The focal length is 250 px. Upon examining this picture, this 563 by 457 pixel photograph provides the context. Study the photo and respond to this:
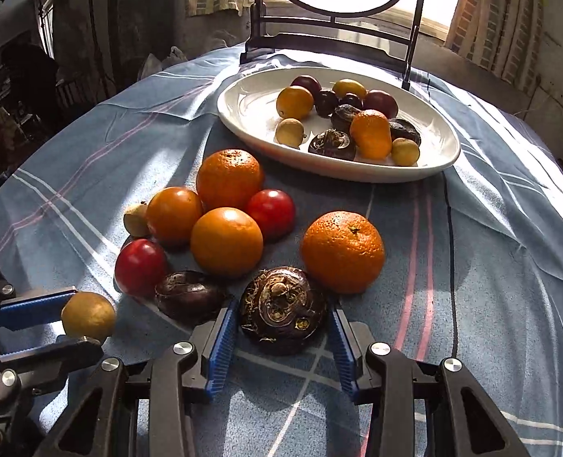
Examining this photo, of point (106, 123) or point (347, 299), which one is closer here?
point (347, 299)

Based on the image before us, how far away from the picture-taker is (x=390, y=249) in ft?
0.500

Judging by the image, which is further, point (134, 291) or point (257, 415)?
point (134, 291)

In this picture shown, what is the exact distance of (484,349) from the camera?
0.329ft

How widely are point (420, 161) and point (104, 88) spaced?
2360 millimetres

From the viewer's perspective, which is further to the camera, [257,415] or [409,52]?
[409,52]

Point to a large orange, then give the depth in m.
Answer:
(343,250), 0.112 m

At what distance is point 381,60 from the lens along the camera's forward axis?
1.343 ft

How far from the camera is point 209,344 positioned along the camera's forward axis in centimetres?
8.2

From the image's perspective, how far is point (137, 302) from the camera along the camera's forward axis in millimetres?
123

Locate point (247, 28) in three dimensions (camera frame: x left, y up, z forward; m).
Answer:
(0.188, 1.097, 1.041)

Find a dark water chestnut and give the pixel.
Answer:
(283, 310)

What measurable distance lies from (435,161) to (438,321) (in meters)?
0.148

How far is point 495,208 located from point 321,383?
23.6cm

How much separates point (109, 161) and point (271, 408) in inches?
10.49

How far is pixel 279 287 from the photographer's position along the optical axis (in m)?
0.111

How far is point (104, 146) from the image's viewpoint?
236 millimetres

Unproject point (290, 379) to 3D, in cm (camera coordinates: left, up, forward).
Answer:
(-0.4, -7.0, 10.2)

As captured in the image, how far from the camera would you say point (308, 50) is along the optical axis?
45.0 centimetres
